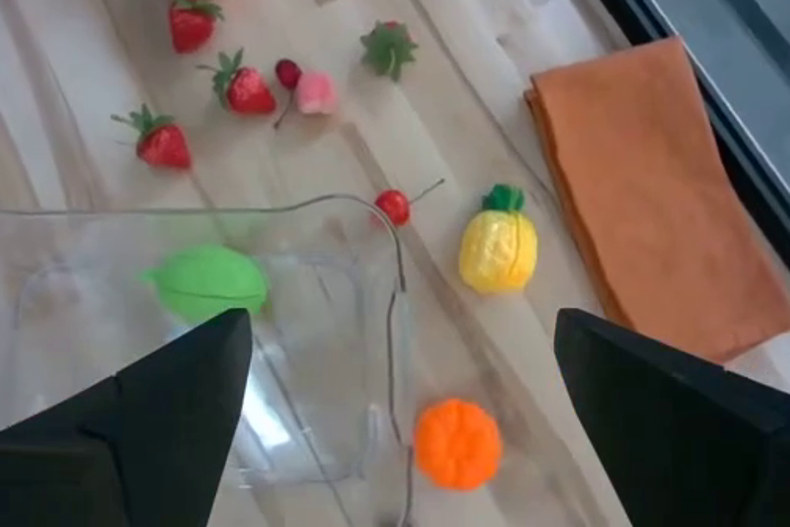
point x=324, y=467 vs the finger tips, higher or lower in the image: Lower.
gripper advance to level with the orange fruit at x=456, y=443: 142 millimeters.
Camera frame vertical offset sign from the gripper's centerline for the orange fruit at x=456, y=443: Down.
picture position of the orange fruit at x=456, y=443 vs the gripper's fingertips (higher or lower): Lower.
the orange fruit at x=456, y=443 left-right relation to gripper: Right.
